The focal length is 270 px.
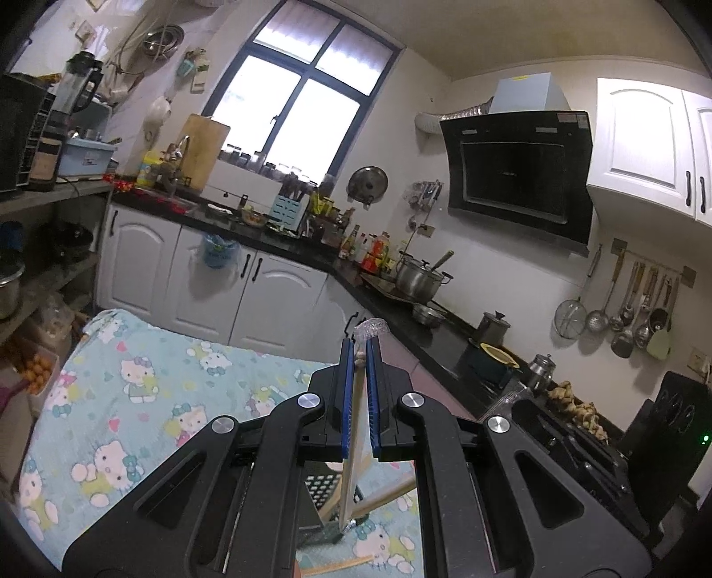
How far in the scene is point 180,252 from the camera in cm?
113.9

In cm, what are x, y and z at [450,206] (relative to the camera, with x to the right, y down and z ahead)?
(56.7, -45.9, 153.3)

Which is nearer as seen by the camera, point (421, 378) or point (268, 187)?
point (421, 378)

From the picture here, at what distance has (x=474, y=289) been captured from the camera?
136.1cm

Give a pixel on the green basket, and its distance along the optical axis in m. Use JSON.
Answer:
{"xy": [321, 494], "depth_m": 0.301}

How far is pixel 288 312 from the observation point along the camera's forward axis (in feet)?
4.90

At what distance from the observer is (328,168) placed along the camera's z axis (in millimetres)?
1953

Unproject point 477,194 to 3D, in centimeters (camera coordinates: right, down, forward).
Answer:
(66.0, -48.0, 132.3)

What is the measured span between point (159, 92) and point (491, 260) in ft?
6.97

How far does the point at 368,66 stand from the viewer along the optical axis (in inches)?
70.27

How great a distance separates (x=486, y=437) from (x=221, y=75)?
214.1cm

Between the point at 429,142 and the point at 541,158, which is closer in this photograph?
the point at 541,158

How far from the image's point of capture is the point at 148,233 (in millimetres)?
1034

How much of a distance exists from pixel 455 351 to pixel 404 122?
188.2 centimetres

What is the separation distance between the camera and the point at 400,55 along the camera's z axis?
174.2cm

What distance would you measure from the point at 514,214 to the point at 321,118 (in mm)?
1538

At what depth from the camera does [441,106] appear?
201.3 cm

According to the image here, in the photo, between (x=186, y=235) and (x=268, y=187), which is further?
(x=268, y=187)
